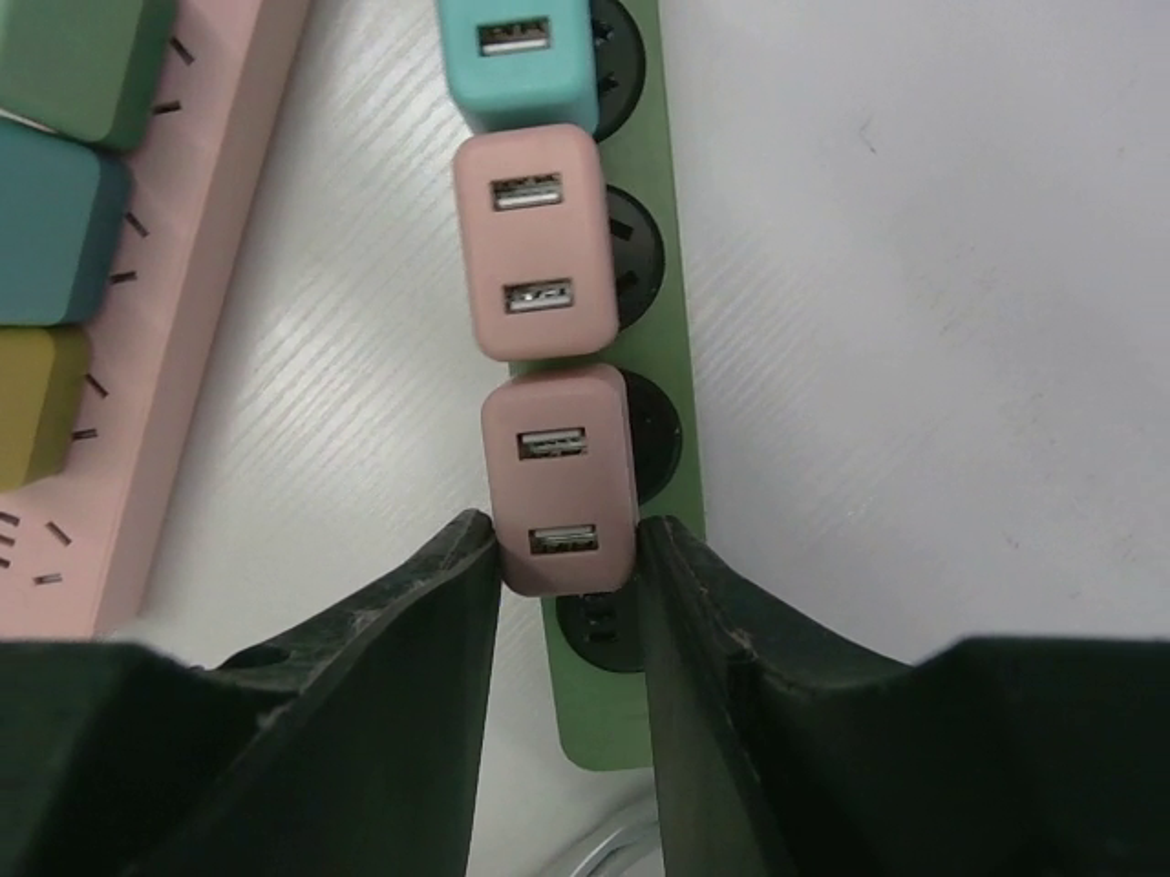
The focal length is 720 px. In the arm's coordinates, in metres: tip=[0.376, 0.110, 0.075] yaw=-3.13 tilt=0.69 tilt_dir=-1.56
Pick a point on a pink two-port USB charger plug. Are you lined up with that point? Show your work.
Pink two-port USB charger plug: pixel (560, 485)
Spot straight below the gripper: (568, 522)
Gap right in the picture ≈ -0.001 m
Gap up in the picture ≈ 0.012 m
Picture right, in the arm's axes = (cos(yaw), sin(yaw)) = (cos(-3.13), sin(-3.13)) = (-1.000, -0.012)
Picture up, in the arm's axes = (-sin(yaw), cos(yaw)) = (0.012, -1.000)
Move = gap right · picture right + gap up · picture up = -0.001 · (-1.000, -0.012) + 0.012 · (0.012, -1.000) = (0.001, -0.012) m
New position = tip + move = (0.376, 0.110) + (0.001, -0.012) = (0.377, 0.098) m
Length of the move = √(0.001² + (-0.012)²) = 0.012 m
Lined up (within 0.02 m)? 0.012 < 0.02, so yes
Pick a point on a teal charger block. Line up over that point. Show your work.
Teal charger block: pixel (516, 55)
Spot straight below the gripper: (568, 522)
Gap right in the picture ≈ -0.008 m
Gap up in the picture ≈ 0.086 m
Picture right, in the arm's axes = (cos(yaw), sin(yaw)) = (cos(-3.13), sin(-3.13)) = (-1.000, -0.012)
Picture up, in the arm's axes = (-sin(yaw), cos(yaw)) = (0.012, -1.000)
Move = gap right · picture right + gap up · picture up = -0.008 · (-1.000, -0.012) + 0.086 · (0.012, -1.000) = (0.009, -0.086) m
New position = tip + move = (0.376, 0.110) + (0.009, -0.086) = (0.385, 0.024) m
Length of the move = √(0.009² + (-0.086)²) = 0.086 m
Lined up before the move (within 0.02 m)? 0.086 ≥ 0.02, so no
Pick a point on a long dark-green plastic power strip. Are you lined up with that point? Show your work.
Long dark-green plastic power strip: pixel (609, 715)
Spot straight below the gripper: (568, 522)
Gap right in the picture ≈ 0.011 m
Gap up in the picture ≈ -0.064 m
Picture right, in the arm's axes = (cos(yaw), sin(yaw)) = (cos(-3.13), sin(-3.13)) = (-1.000, -0.012)
Picture up, in the arm's axes = (-sin(yaw), cos(yaw)) = (0.012, -1.000)
Move = gap right · picture right + gap up · picture up = 0.011 · (-1.000, -0.012) + (-0.064) · (0.012, -1.000) = (-0.012, 0.064) m
New position = tip + move = (0.376, 0.110) + (-0.012, 0.064) = (0.364, 0.174) m
Length of the move = √((-0.012)² + 0.064²) = 0.065 m
Lined up (within 0.02 m)? 0.065 ≥ 0.02, so no
